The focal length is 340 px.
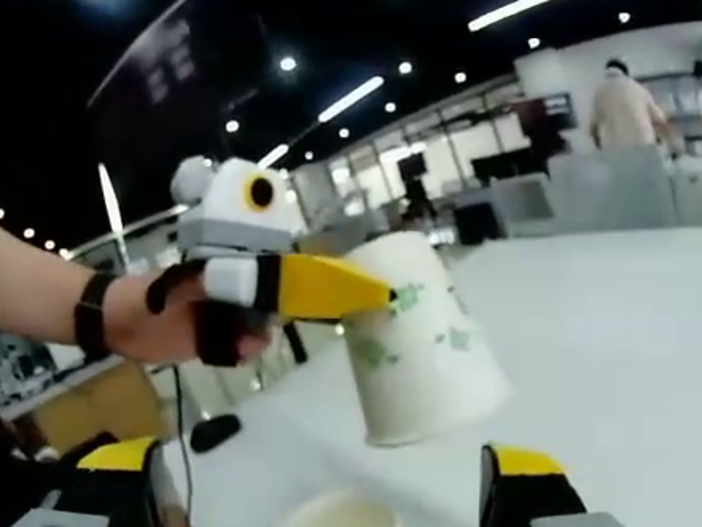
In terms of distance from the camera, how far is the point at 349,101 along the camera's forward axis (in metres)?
4.520

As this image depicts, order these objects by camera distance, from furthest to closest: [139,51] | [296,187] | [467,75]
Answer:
1. [296,187]
2. [467,75]
3. [139,51]

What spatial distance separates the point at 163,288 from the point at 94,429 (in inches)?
76.58

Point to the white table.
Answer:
(650, 387)

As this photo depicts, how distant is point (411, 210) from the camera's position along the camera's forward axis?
224.63 inches

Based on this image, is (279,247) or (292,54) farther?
(292,54)

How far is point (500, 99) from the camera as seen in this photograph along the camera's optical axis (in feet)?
15.906

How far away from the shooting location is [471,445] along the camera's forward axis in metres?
0.320

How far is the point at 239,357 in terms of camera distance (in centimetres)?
23.7

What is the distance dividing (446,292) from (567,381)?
34.3cm

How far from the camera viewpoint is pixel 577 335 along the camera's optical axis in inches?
17.25

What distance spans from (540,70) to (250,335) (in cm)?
542.7

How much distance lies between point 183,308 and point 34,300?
13.8cm

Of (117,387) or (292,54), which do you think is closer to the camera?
(117,387)

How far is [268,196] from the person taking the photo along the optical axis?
231 mm

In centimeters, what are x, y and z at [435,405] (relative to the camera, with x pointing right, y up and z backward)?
(3.6, -5.7, -12.7)

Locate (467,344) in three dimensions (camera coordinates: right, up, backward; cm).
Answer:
(5.0, -3.3, -13.5)

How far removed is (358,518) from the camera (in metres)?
0.168
